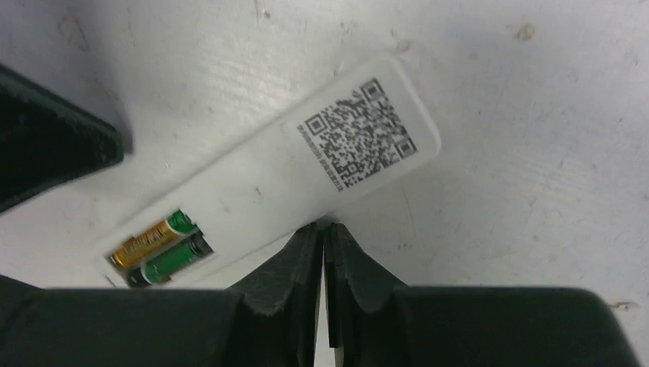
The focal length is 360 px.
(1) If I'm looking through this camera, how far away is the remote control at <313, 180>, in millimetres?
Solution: around 139mm
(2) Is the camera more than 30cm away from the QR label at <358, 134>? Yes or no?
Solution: no
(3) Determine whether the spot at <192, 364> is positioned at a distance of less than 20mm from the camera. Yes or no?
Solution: no
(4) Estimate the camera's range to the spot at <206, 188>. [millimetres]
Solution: around 148mm
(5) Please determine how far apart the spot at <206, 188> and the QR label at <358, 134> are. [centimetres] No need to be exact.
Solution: around 7cm
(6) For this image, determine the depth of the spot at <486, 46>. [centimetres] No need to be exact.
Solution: around 11cm
